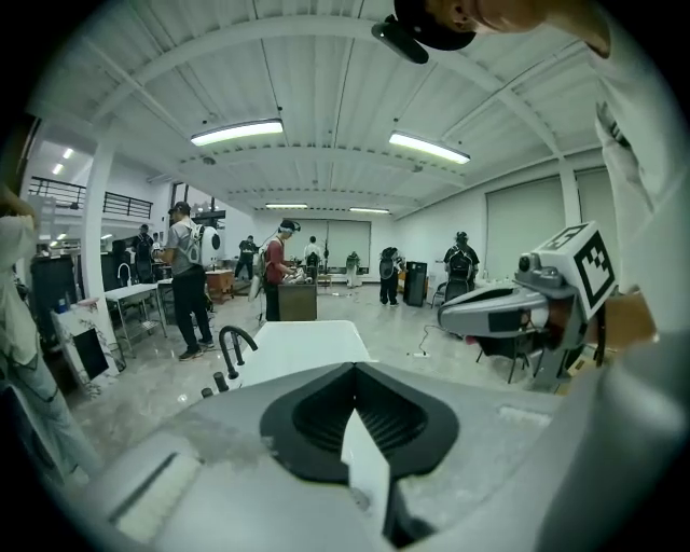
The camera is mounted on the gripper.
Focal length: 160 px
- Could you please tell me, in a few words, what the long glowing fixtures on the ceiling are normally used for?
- Lighting up the room.
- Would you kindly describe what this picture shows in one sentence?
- A wide fisheye view shows a large white-walled room where several people, some wearing backpack-like gear, are standing at or near workstations, with gripper parts and a black-and-white patterned marker close to the camera.
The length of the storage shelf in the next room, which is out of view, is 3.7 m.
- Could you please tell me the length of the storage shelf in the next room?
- The storage shelf in the next room is 3.7 m long.
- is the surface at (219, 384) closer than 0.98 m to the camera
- Yes.
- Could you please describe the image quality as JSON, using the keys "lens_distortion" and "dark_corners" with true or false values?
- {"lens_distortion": true, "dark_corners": true}
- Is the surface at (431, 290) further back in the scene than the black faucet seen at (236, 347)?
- Yes.
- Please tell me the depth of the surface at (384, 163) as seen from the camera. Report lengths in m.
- ~2.24 m.
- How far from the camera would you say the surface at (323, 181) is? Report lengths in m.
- ~3.35 m.
